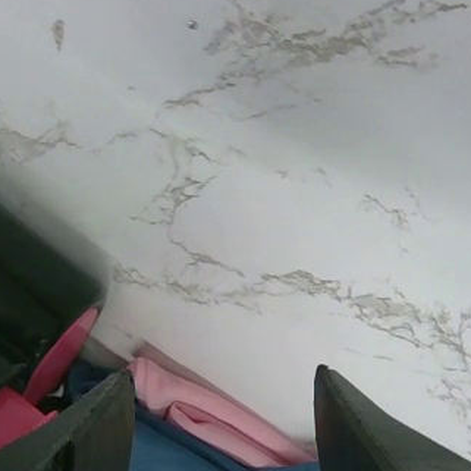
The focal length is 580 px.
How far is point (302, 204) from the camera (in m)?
0.227
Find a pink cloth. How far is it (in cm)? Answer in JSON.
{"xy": [188, 405], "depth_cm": 30.7}
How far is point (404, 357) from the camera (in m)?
0.246
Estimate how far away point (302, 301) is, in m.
0.252
